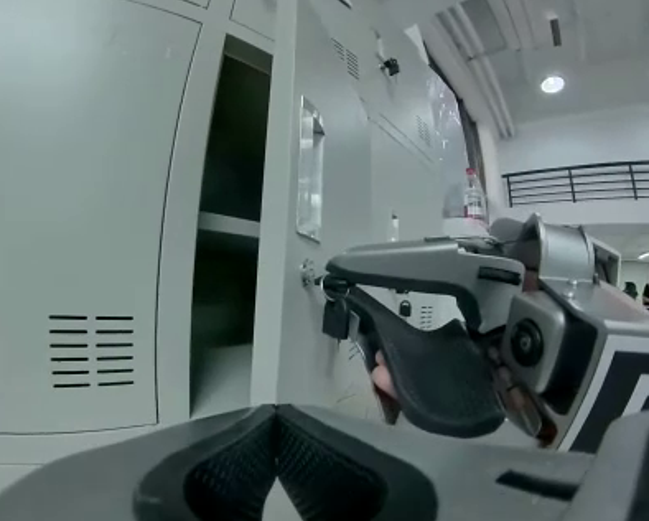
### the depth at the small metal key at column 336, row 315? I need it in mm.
163 millimetres.

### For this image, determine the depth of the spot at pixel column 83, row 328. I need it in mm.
I'd say 124 millimetres.

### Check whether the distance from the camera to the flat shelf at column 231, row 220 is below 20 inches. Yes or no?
Yes.

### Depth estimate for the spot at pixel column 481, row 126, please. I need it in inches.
Looks like 199.9 inches.

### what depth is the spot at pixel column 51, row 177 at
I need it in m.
Depth: 0.111 metres.

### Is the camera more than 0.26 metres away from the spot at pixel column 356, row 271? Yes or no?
No.

